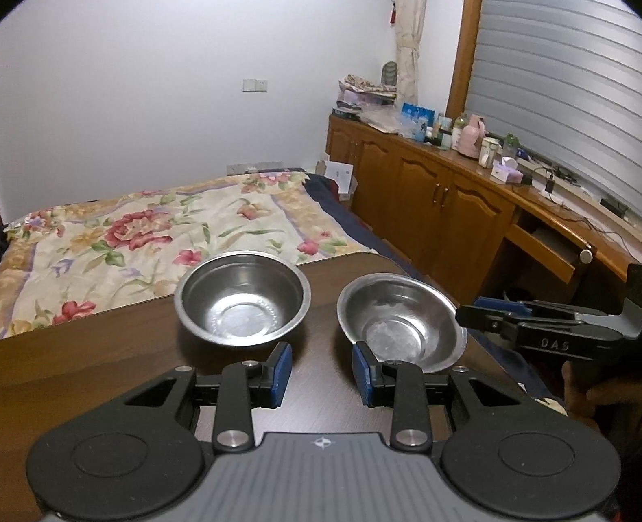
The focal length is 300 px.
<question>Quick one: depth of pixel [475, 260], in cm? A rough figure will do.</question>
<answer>Around 126 cm.</answer>
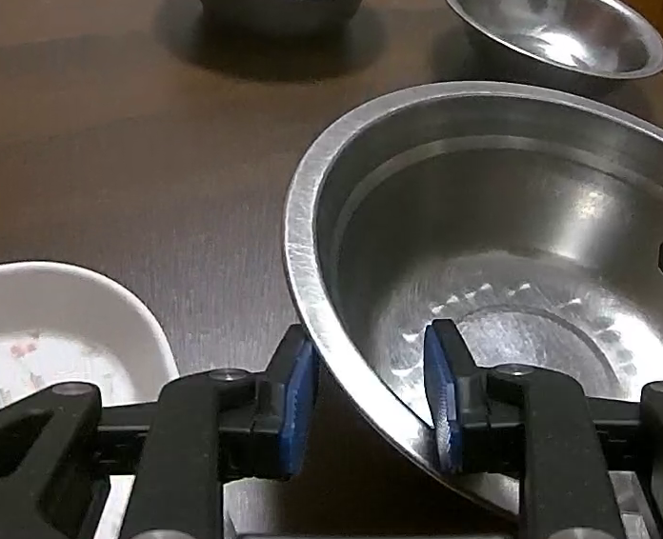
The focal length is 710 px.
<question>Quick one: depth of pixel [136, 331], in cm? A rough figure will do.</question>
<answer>Around 20 cm.</answer>
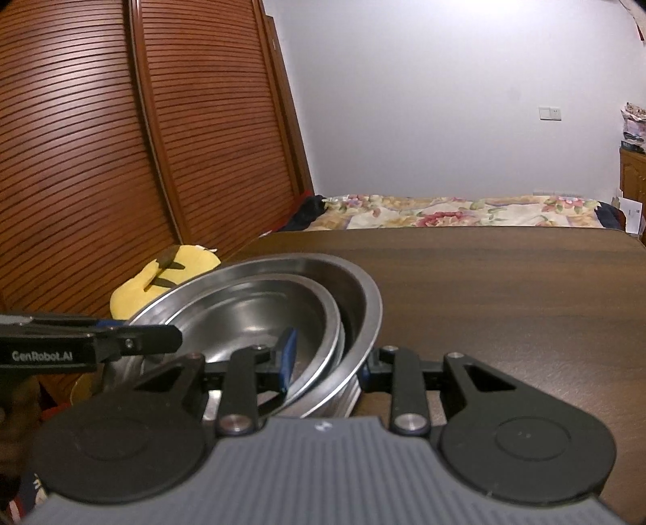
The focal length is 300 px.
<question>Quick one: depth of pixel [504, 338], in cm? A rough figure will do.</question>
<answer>Around 21 cm.</answer>
